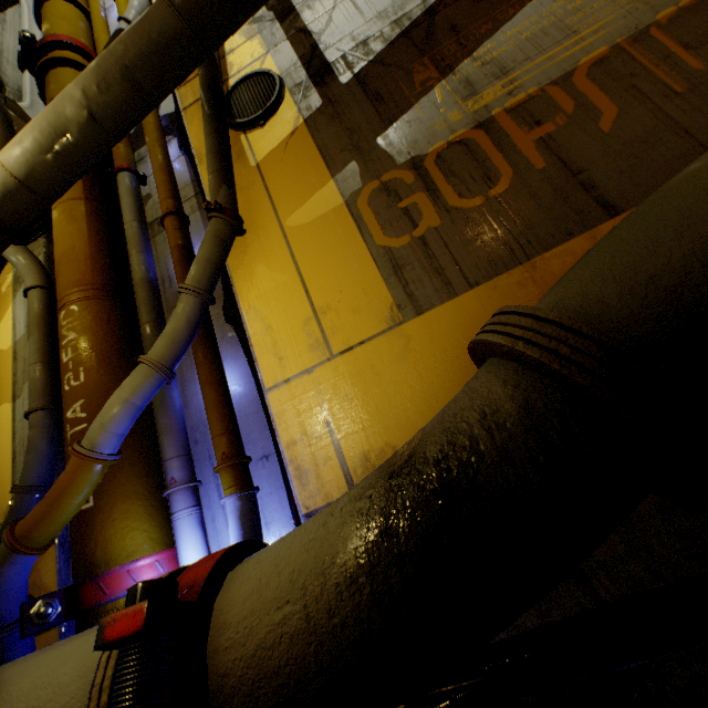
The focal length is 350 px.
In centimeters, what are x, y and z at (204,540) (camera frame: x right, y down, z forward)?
(-127, 158, 300)

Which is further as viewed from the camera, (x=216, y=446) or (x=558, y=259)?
(x=216, y=446)

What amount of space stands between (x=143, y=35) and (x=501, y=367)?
394 centimetres

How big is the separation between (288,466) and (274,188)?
9.07ft

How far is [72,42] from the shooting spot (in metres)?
5.67

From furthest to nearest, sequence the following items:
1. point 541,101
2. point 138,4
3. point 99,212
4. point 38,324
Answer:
1. point 138,4
2. point 99,212
3. point 38,324
4. point 541,101

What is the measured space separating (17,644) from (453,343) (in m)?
4.04

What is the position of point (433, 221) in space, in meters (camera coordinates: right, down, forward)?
(0.67, -1.12, 3.00)

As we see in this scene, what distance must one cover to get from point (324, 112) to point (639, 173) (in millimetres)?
2950

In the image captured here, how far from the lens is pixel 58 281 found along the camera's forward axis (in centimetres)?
396

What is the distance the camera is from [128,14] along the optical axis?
4.89 m

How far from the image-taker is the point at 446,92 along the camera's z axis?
131 inches

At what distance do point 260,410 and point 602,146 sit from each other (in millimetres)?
3662

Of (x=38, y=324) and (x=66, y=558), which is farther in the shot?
(x=38, y=324)

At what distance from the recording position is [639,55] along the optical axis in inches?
112

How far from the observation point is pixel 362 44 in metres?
3.87

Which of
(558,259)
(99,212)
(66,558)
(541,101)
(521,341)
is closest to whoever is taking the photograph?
(521,341)

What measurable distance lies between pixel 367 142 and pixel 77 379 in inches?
143

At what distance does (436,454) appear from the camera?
1348 mm

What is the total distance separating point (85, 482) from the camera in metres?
2.63

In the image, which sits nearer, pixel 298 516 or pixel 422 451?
pixel 422 451

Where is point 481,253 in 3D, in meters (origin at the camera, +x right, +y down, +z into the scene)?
(1.01, -0.79, 2.79)

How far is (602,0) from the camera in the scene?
3.10 meters
